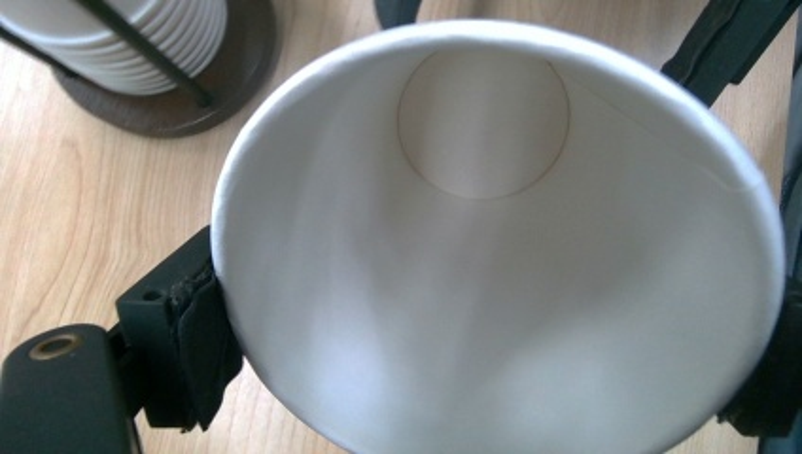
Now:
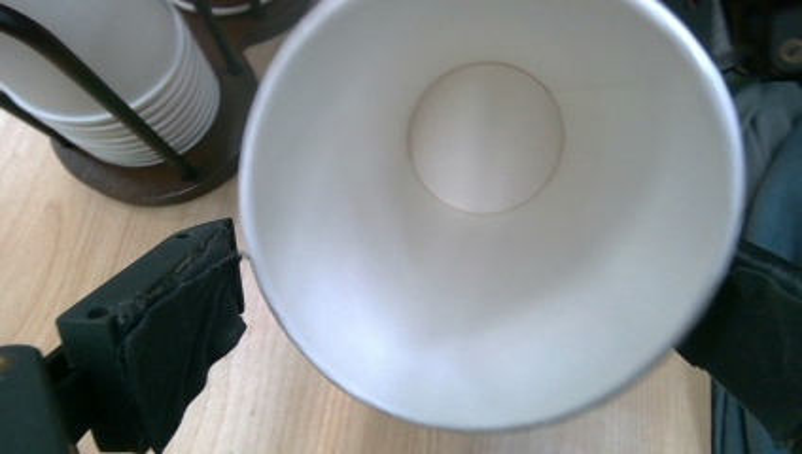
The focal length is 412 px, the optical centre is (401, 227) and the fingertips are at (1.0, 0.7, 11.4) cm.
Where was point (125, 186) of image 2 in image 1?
[139, 117]
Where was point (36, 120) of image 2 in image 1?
[32, 46]
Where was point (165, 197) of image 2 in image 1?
[183, 127]
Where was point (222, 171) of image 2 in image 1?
[239, 94]
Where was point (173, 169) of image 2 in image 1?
[186, 95]
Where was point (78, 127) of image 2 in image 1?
[77, 51]
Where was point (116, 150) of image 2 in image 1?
[122, 76]
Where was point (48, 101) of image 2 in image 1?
[38, 20]
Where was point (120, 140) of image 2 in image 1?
[125, 64]
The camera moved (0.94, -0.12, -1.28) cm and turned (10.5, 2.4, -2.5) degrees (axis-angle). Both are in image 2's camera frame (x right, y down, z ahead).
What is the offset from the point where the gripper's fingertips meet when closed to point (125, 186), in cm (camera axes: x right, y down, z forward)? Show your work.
Same point in image 1: (139, 117)
Lens distortion: small
With the camera's turn undone = (139, 117) rotated by (-10.5, -2.4, 2.5) degrees = (127, 182)
Disparity in y = 182 − 186 = -4 px, too small to triangulate
Depth ≈ 20.5 cm
Right of the camera = (x − centre x) × depth / focal length = (125 − 401) × 20.5 / 412 = -13.7 cm
Down from the camera = (y − centre y) × depth / focal length = (186 − 227) × 20.5 / 412 = -2.0 cm
From the fingertips = (right, down, depth) − fingertips = (-13.7, -2.0, 20.5) − (1.0, 0.7, 11.4) = (-14.7, -2.7, 9.1) cm
Would closing now pinch that exact spot? no
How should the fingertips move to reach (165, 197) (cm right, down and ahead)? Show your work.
Same point in image 1: (183, 127)
Lens distortion: small
With the camera's turn undone = (183, 127) rotated by (-10.5, -2.4, 2.5) degrees = (170, 193)
Disparity in x = 170 − 165 = 5 px, too small to triangulate
Depth ≈ 20.6 cm
Right of the camera = (x − centre x) × depth / focal length = (165 − 401) × 20.6 / 412 = -11.8 cm
Down from the camera = (y − centre y) × depth / focal length = (197 − 227) × 20.6 / 412 = -1.5 cm
From the fingertips = (right, down, depth) − fingertips = (-11.8, -1.5, 20.6) − (1.0, 0.7, 11.4) = (-12.8, -2.2, 9.2) cm
Would closing now pinch that exact spot? no
